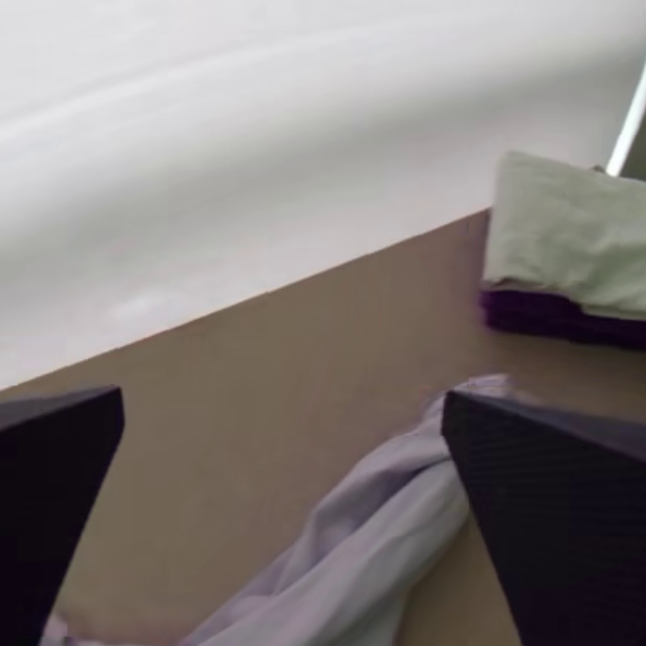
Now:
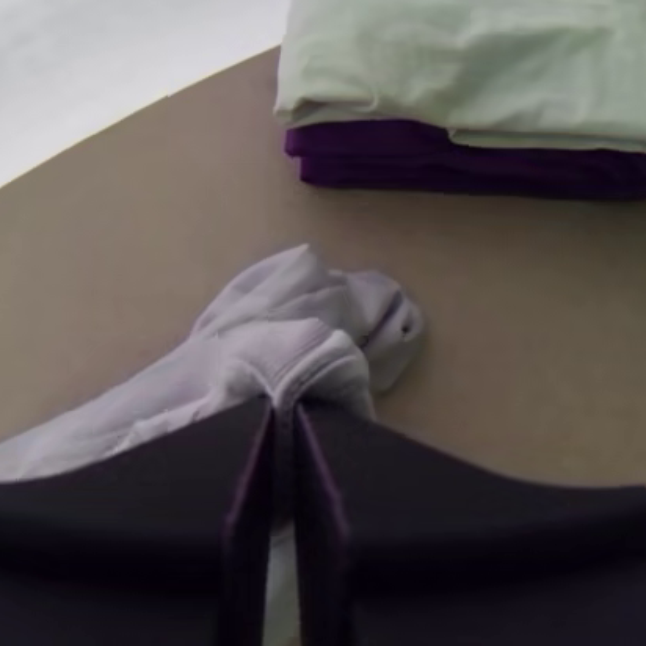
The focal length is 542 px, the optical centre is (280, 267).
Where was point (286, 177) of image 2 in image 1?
[471, 319]
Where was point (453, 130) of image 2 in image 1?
[585, 305]
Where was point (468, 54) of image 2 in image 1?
[600, 258]
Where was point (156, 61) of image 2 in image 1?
[376, 211]
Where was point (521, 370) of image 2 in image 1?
hidden
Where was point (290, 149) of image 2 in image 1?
[482, 304]
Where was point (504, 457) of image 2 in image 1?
hidden
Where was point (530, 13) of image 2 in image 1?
[641, 230]
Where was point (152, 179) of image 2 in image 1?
[387, 306]
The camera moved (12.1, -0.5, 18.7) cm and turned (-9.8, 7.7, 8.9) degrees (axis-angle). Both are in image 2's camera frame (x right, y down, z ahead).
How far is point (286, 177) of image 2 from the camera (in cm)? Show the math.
Same point in image 1: (471, 319)
Lens distortion: too large to triangulate
Depth by eye ≈ 36.3 cm
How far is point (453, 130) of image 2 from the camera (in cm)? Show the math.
Same point in image 1: (585, 305)
Lens distortion: too large to triangulate
Depth by eye ≈ 30.5 cm
